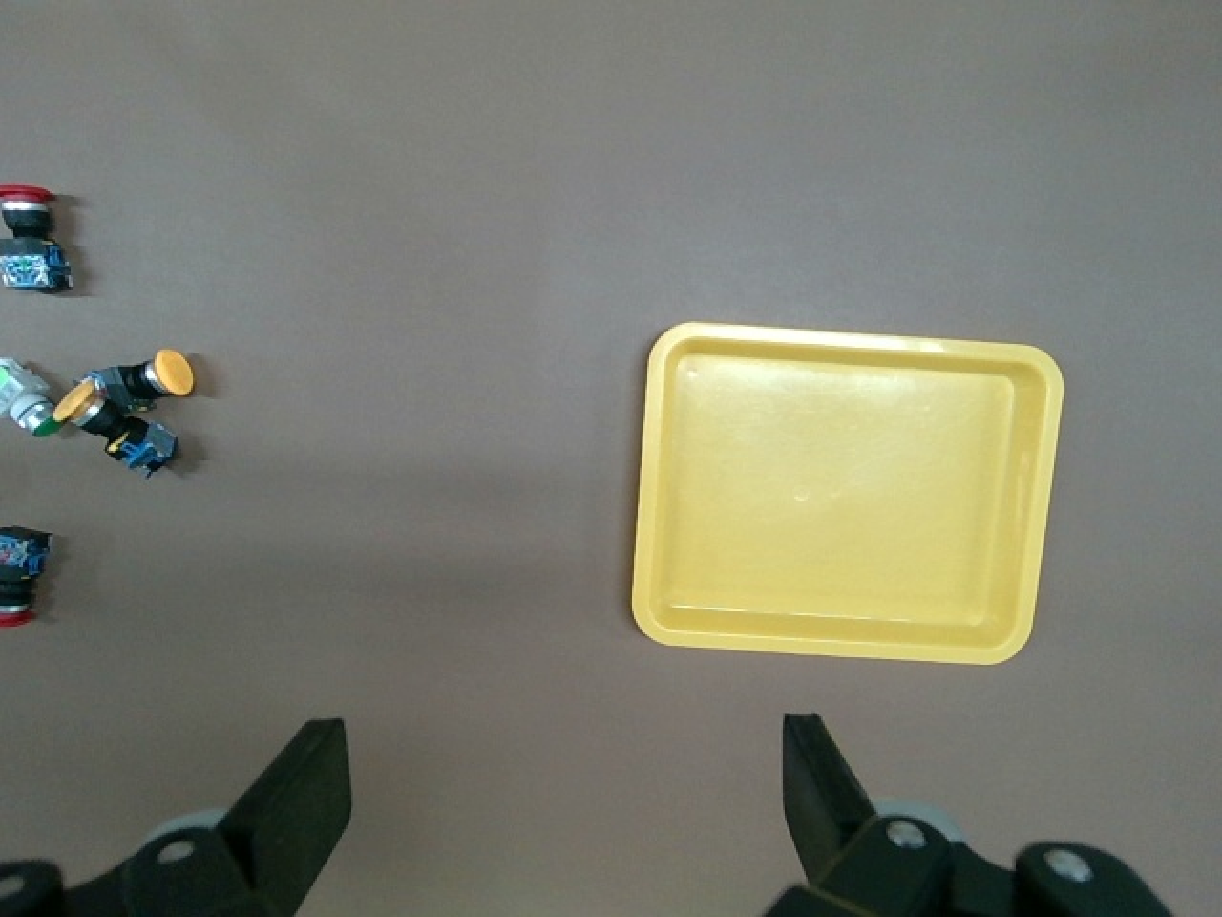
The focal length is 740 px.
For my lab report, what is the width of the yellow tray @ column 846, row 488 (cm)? About 33.2 cm.
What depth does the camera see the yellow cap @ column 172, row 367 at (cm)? About 58.6 cm.
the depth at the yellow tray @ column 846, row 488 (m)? About 0.620 m.
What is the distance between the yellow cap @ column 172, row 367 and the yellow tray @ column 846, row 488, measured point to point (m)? About 0.558 m.
